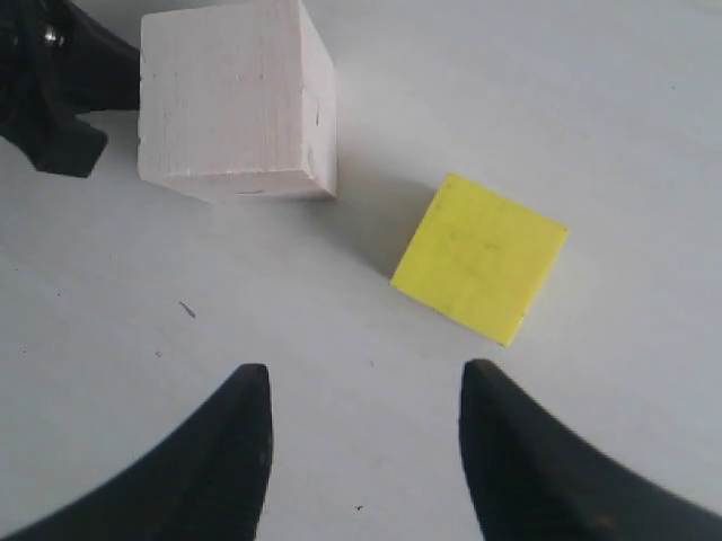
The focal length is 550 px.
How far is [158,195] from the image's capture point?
0.35 meters

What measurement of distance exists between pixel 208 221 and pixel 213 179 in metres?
0.08

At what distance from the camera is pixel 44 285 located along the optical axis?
35.8cm

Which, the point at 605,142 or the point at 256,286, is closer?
the point at 605,142

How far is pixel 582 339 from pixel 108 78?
28.2cm

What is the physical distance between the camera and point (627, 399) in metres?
0.29

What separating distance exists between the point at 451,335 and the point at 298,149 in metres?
0.14

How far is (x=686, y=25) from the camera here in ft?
0.99

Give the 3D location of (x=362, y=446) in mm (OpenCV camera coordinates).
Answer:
(3, 111, 314)

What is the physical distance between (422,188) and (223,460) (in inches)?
9.87

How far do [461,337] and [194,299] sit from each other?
6.34 inches

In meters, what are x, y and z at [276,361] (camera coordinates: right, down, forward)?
(-0.048, 0.066, 0.327)

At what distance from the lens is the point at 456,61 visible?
321 millimetres

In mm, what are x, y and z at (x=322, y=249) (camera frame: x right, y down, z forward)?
(-21, 0, 327)

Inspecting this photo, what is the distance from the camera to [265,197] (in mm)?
320

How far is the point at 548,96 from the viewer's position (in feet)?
1.02

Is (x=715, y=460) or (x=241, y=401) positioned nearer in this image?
(x=241, y=401)

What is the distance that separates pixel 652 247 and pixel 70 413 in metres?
0.35

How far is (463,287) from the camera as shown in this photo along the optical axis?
252mm

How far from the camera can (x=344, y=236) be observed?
0.33 meters

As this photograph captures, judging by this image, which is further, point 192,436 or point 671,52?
point 671,52
